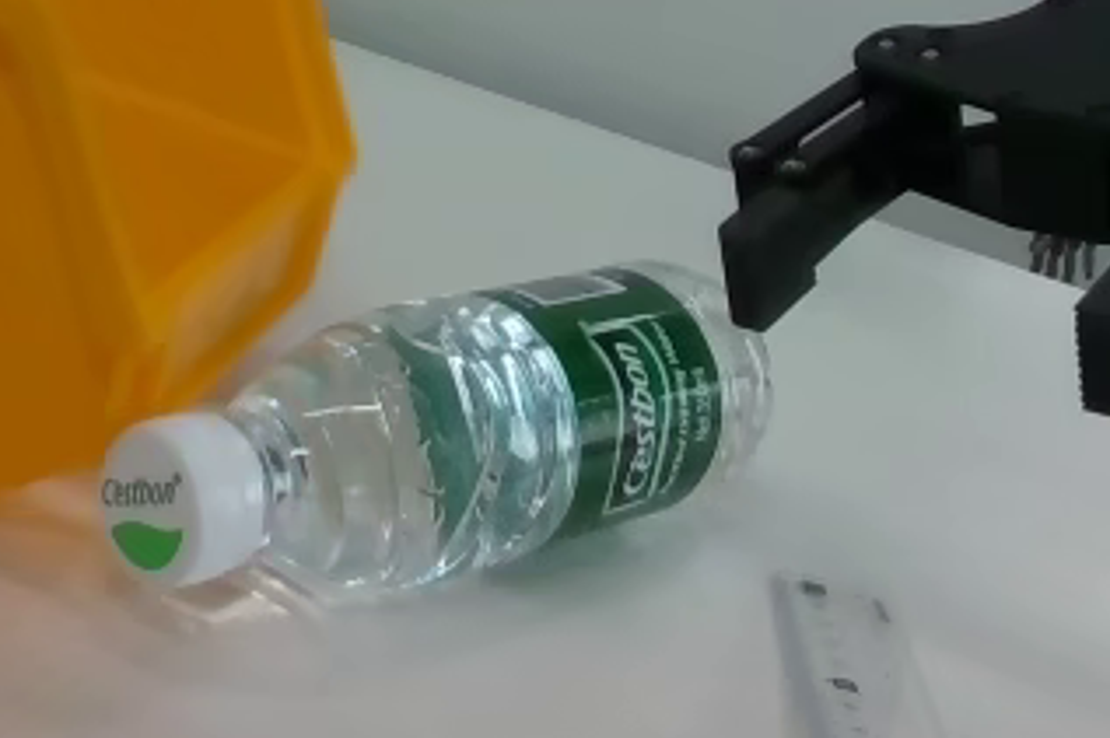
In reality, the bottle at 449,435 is 59 mm wide.
